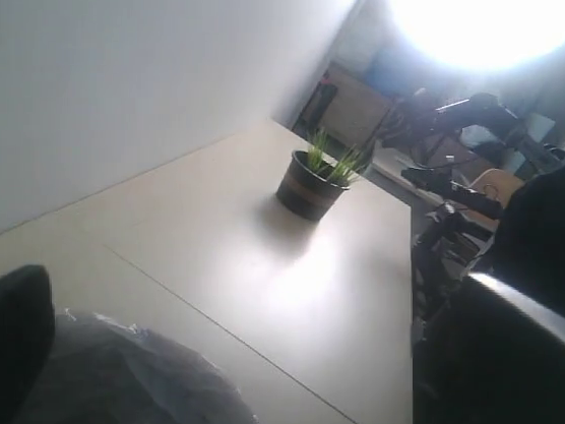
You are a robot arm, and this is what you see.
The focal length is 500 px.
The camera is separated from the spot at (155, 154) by 1.047 metres.
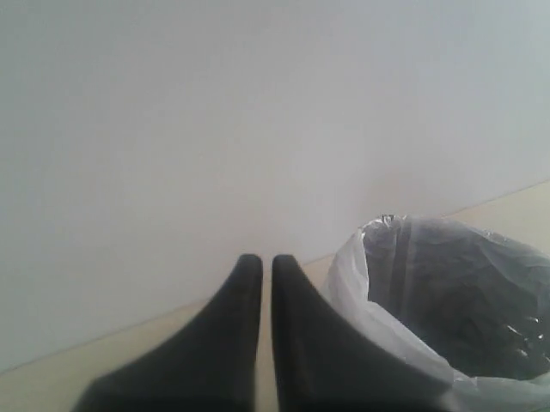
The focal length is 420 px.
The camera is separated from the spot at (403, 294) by 0.570 metres.
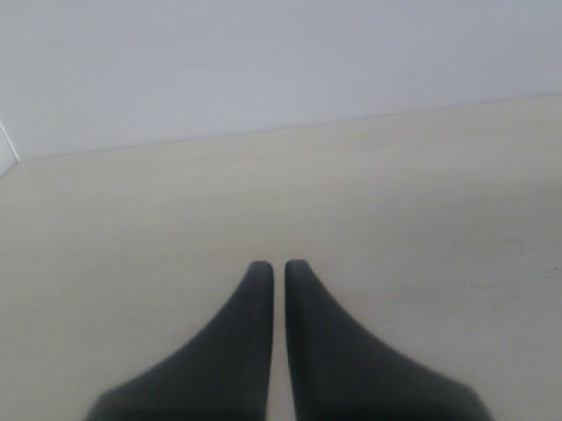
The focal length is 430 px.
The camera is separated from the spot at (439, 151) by 0.565 metres.
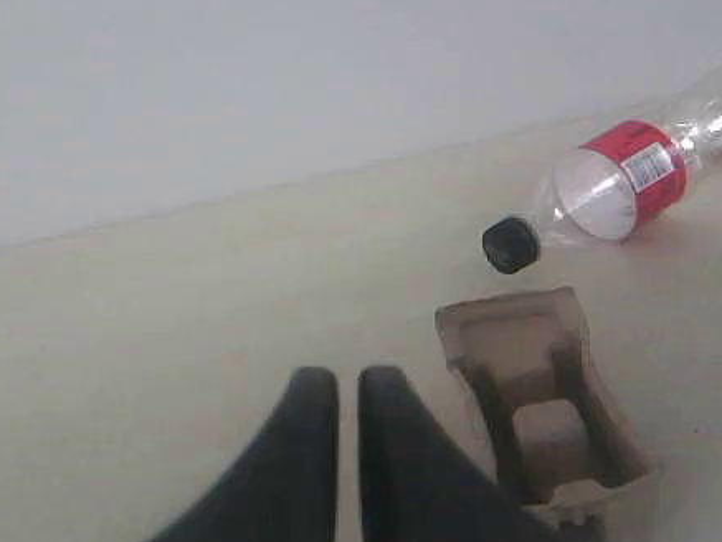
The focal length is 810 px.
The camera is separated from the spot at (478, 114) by 0.674 metres.
